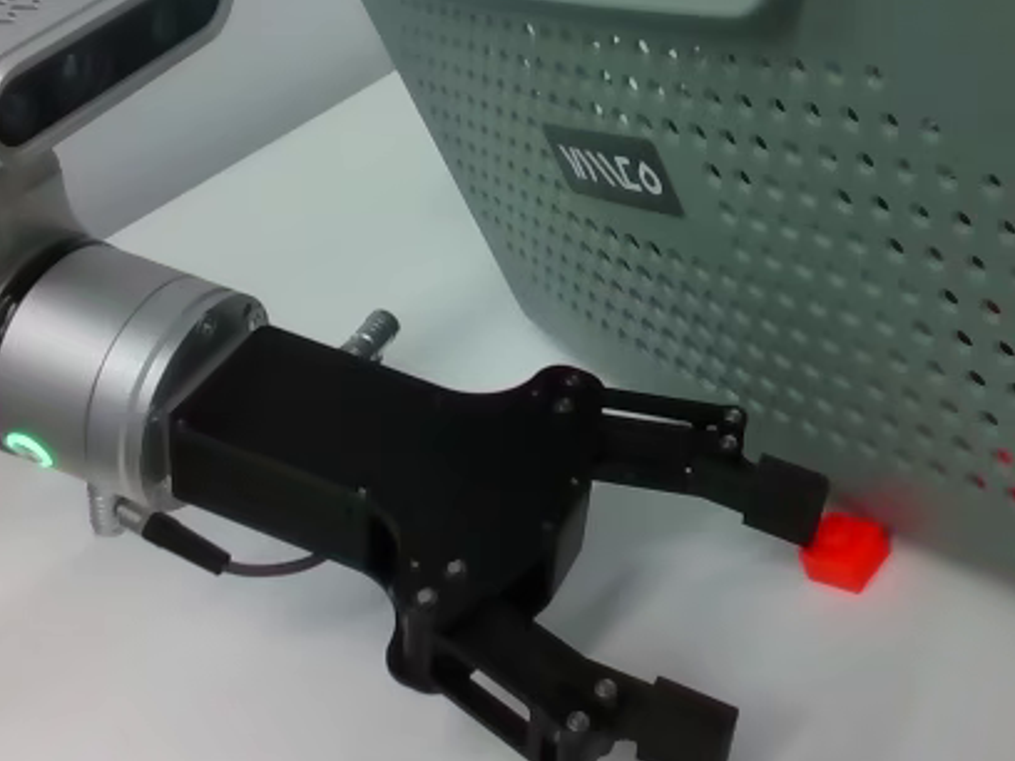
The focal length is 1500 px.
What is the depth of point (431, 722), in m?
0.387
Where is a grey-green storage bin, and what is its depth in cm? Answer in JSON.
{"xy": [1003, 125], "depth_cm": 26.0}
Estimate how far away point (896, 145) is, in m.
0.283
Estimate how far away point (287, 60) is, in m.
0.880
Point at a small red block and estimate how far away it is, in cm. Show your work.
Location: (847, 553)
Edges: (815, 542), (881, 564)
Size in the image = sqrt((881 - 815)^2 + (564 - 542)^2) = 70 px
Real size ≈ 1.7 cm
Depth = focal length * real size / size in the image = 1500 * 1.7 / 70 = 36.4 cm
